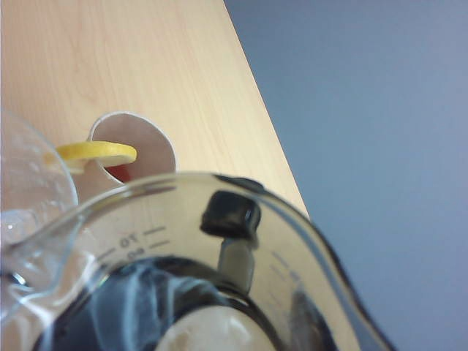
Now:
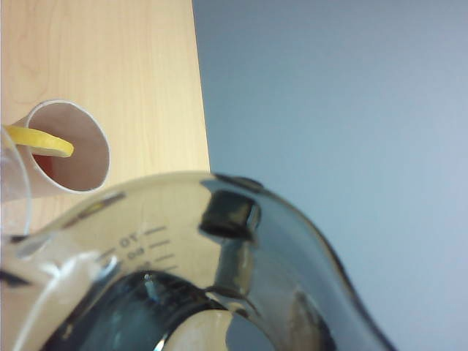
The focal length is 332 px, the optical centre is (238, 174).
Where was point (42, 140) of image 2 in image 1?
[104, 149]
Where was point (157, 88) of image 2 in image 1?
[207, 80]
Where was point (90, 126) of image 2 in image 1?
[148, 128]
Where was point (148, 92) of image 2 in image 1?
[199, 86]
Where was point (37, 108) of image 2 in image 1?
[97, 123]
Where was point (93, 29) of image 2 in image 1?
[134, 43]
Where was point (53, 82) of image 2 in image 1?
[112, 102]
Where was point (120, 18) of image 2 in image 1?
[154, 25]
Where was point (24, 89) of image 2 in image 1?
[89, 115]
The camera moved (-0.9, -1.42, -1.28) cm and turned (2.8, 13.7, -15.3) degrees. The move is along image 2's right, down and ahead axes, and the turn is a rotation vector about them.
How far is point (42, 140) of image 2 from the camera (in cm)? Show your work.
Match in image 1: (104, 149)
Lens distortion: small
With the camera's turn undone = (104, 149) rotated by (-2.8, -13.7, 15.3) degrees = (13, 112)
Parallax in x = 13 - 42 = -29 px
Pixels from centre = 13 - 238 = -225 px
Depth = (focal length * move right - pixels from centre * move ahead) / parallax = (332 * (-0.9) - (-225) * (-1.28)) / (-29) = (-298.8 - 288) / (-29) = -586.8 / (-29) = 20.2 cm
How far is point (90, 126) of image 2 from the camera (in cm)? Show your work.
Match in image 1: (148, 128)
Lens distortion: small
With the camera's turn undone = (148, 128) rotated by (-2.8, -13.7, 15.3) degrees = (72, 106)
Parallax in y = 106 - 126 = -20 px
Pixels from centre = 106 - 174 = -68 px
Depth = (focal length * move down - pixels from centre * move ahead) / parallax = (332 * (-1.42) - (-68) * (-1.28)) / (-20) = (-471.44 - 87.04) / (-20) = -558.48 / (-20) = 27.9 cm
